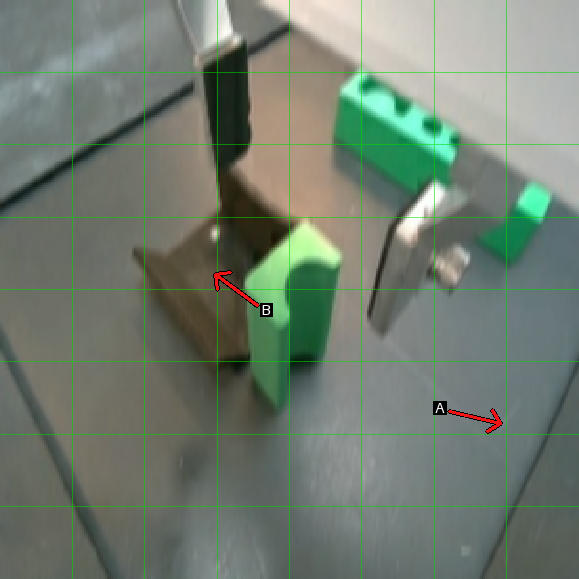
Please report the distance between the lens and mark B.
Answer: ~13.6 in
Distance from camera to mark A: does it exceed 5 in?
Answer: yes
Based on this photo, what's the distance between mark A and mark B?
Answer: ~10.6 in
